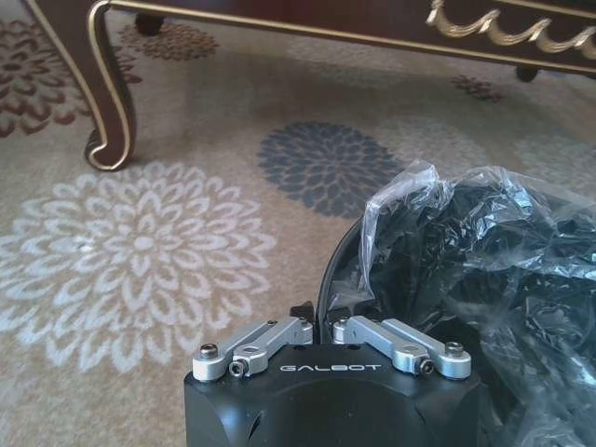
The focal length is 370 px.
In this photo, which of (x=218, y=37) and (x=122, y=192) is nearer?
(x=122, y=192)

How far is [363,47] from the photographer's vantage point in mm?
1489

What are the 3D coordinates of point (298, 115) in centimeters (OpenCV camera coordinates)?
(-0.4, -31.7, 101.9)

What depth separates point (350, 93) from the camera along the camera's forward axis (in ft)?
3.84

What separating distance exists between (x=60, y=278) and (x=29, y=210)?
6.53 inches

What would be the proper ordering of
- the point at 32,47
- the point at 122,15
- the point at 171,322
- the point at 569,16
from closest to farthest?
the point at 171,322, the point at 569,16, the point at 32,47, the point at 122,15

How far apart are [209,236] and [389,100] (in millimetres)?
821

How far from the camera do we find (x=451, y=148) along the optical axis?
3.475ft

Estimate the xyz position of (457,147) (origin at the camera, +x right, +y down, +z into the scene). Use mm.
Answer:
(459, -238, 1066)

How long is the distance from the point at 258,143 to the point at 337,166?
0.20 m

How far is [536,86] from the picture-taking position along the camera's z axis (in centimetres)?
156.9

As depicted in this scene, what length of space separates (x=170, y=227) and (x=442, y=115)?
37.62 inches

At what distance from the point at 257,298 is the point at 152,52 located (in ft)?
2.98

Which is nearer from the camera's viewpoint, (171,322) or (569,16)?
(171,322)

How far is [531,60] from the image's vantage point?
715 millimetres

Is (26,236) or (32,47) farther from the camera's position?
(32,47)

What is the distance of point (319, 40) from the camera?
144.5 cm

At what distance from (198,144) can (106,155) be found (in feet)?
0.67

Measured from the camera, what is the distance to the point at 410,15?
608 millimetres

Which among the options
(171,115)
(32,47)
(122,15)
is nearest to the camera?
(171,115)

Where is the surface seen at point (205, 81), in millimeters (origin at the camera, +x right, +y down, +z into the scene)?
(-271, -424, 1048)

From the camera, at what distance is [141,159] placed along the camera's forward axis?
772 mm

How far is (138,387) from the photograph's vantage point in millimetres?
475
